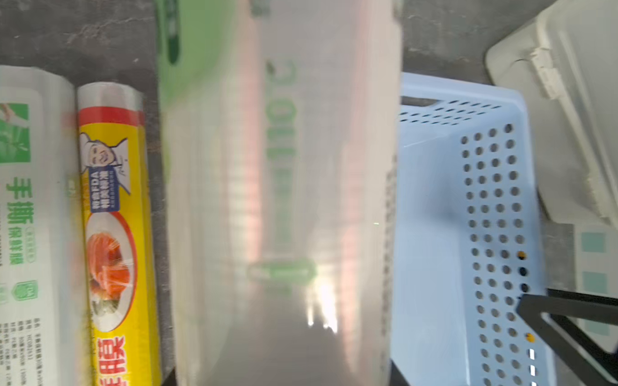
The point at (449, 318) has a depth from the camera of 35.3 centimetres.
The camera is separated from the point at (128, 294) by 17.8 centimetres.
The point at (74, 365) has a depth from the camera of 16.0 centimetres.
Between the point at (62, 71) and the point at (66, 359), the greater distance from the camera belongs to the point at (62, 71).
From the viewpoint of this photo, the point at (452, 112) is 30.8 centimetres away.
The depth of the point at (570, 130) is 39.3 centimetres.
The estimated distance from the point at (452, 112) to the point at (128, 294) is 30.9 centimetres.
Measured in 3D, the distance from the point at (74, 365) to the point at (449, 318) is 35.0 centimetres.
